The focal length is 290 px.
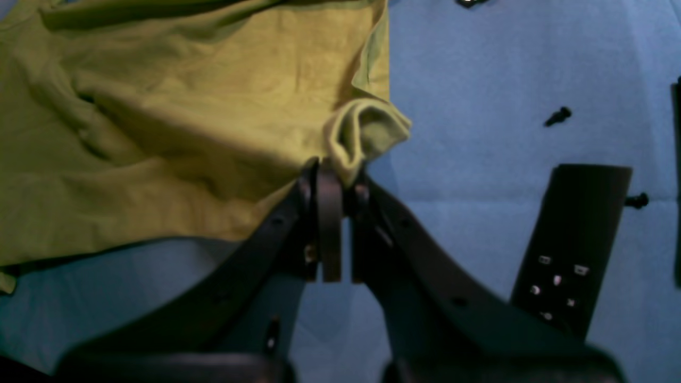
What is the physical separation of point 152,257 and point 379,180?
184 millimetres

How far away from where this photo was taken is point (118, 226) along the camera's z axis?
21.8 cm

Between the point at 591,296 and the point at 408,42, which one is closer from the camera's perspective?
the point at 591,296

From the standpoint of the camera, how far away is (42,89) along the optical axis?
24.2 cm

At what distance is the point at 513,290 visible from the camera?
7.76 inches

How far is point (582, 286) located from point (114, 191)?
1.074 ft

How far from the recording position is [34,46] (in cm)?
25.6

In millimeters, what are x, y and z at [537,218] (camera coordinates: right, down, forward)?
(138, 19, 205)

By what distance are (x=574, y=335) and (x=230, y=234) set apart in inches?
8.74

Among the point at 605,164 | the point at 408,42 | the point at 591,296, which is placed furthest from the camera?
the point at 408,42

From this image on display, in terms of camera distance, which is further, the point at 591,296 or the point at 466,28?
the point at 466,28

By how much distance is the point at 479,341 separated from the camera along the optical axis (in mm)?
47

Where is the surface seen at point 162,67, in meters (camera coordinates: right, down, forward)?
(-0.151, -0.106, 0.245)

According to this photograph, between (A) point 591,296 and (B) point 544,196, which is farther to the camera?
(B) point 544,196

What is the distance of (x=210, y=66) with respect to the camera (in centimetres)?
24.2

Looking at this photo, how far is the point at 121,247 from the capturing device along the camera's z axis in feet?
0.73

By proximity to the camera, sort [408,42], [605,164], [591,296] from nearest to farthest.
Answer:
1. [591,296]
2. [605,164]
3. [408,42]

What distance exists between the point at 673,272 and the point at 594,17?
198 mm

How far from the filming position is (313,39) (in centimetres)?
24.0

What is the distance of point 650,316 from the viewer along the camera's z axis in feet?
0.60

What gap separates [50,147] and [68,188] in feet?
0.15

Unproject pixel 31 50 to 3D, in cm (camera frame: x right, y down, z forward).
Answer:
(-27.6, -12.6, 25.4)

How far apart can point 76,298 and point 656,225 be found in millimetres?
433
